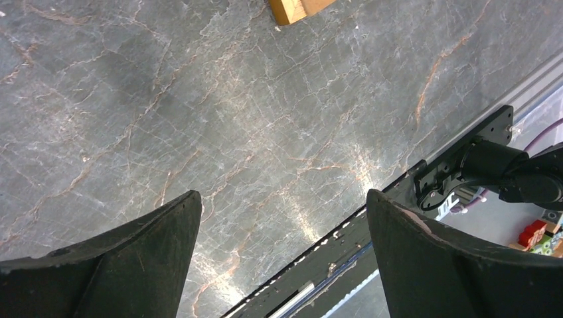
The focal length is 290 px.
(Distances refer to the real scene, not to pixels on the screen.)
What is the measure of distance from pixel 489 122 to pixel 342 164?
255 millimetres

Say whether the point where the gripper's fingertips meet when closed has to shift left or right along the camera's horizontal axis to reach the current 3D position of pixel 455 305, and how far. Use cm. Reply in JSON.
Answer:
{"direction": "right", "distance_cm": 4.4}

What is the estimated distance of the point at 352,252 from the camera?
373 millimetres

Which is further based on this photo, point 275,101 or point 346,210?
point 346,210

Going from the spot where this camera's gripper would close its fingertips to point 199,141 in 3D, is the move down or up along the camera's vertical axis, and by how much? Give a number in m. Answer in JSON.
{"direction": "up", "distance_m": 0.033}

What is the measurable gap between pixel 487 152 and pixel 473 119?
56mm

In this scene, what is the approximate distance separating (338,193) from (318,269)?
0.104 meters

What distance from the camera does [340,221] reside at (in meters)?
0.340

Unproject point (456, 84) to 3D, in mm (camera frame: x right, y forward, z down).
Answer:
(211, 353, -94)

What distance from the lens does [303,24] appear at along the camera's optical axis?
234 millimetres

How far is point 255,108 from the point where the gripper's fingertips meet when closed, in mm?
112

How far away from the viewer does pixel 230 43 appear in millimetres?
212

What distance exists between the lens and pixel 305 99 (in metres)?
0.260

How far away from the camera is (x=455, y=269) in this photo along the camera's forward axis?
0.230 feet

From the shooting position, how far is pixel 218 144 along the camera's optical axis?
0.235 meters

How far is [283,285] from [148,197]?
7.54 inches

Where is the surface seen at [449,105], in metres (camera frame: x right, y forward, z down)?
(0.207, 0.361, -0.069)

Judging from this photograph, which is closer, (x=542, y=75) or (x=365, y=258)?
(x=365, y=258)

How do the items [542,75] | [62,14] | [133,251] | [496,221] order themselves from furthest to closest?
1. [496,221]
2. [542,75]
3. [62,14]
4. [133,251]

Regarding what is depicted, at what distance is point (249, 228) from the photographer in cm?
28.1

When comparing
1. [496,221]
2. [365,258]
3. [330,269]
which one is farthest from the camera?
[496,221]

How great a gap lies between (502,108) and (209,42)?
0.429 meters

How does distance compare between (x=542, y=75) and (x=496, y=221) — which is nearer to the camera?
(x=542, y=75)

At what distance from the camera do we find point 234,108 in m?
0.231

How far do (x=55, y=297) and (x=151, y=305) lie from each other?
0.043 meters

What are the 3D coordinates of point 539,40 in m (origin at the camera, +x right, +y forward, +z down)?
(0.363, 0.407, -0.172)

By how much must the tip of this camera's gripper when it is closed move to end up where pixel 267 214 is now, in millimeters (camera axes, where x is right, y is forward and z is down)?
(-17, 135, 35)
